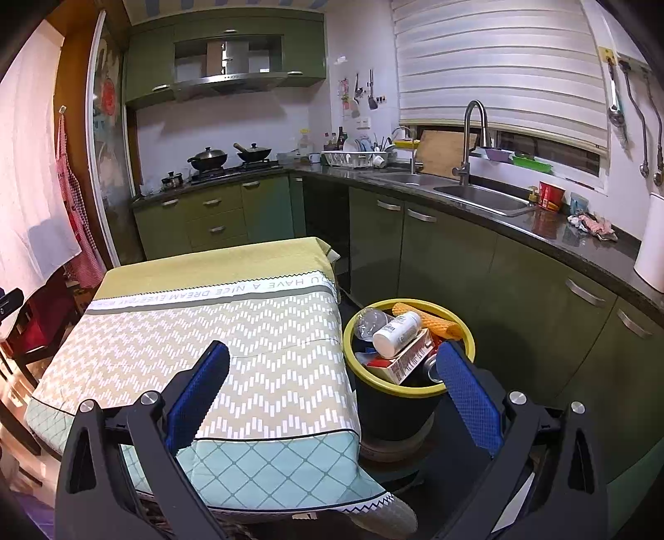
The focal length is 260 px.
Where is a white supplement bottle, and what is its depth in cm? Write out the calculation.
Pixel: (396, 327)
Endpoints: (390, 321), (408, 344)
Size in pixels = sqrt((408 - 390)^2 + (344 - 321)^2) = 29 px
Real size: about 4.6 cm
Depth = focal length * real size / size in pixels = 260 * 4.6 / 29 = 41.2 cm
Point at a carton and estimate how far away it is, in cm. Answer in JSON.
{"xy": [409, 359], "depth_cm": 36.7}
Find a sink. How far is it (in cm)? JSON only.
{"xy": [481, 195], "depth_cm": 87.9}
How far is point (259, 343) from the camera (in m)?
0.358
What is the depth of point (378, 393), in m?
0.372
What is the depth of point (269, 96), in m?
2.005
